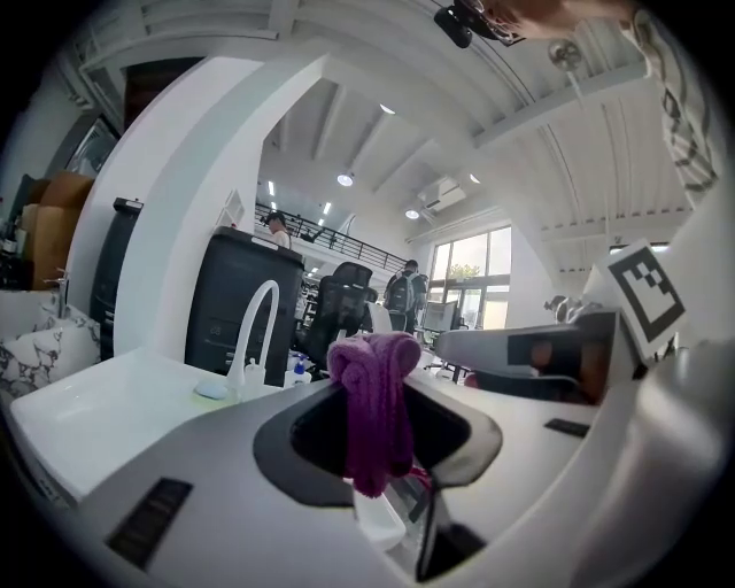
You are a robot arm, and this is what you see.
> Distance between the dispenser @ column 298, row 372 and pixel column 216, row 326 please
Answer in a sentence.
It's about 55 centimeters.
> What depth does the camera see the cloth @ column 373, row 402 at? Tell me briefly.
Depth: 9 centimeters.
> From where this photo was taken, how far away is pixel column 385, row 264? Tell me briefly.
Depth: 722 centimeters.
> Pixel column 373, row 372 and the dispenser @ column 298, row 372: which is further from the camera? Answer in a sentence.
The dispenser @ column 298, row 372 sits farther back.
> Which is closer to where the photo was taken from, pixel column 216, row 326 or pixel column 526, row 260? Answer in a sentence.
It's pixel column 216, row 326.
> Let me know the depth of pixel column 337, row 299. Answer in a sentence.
I'd say 125 centimeters.
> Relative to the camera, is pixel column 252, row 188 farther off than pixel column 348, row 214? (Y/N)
N.
